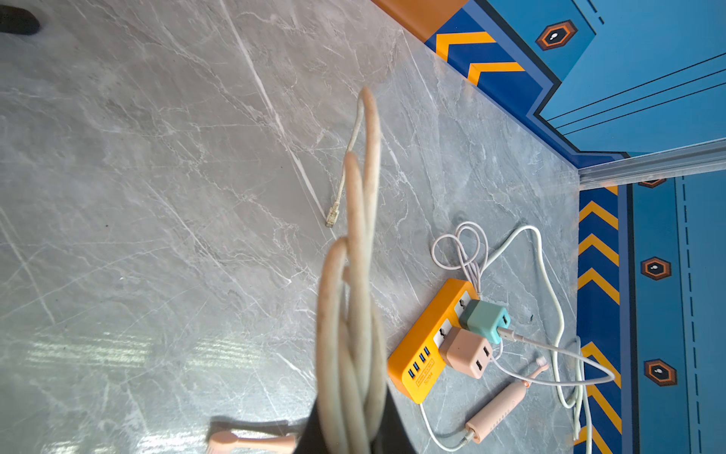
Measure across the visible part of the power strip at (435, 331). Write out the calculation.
Actual size ≈ 15.9 cm
Edge pixels: (399, 390), (467, 281)
Size in the image = √((467 - 399)² + (390 - 281)²) = 128 px
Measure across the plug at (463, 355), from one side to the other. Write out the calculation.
Actual size ≈ 4.4 cm
Edge pixels: (457, 370), (473, 333)
Size in the image = √((473 - 457)² + (370 - 333)²) = 40 px
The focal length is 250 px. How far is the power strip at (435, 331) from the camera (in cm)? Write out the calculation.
Depth = focal length · actual size / size in the image = 250 · 15.9 / 128 = 31.1 cm
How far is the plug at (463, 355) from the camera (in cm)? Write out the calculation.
Depth = focal length · actual size / size in the image = 250 · 4.4 / 40 = 27.5 cm
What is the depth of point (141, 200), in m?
0.208
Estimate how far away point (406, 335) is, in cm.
33.0
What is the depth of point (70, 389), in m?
0.180
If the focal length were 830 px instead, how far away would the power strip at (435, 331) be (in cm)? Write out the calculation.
Depth = focal length · actual size / size in the image = 830 · 15.9 / 128 = 103.1 cm
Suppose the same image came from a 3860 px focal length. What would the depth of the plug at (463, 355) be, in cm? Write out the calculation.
Depth = focal length · actual size / size in the image = 3860 · 4.4 / 40 = 424.6 cm
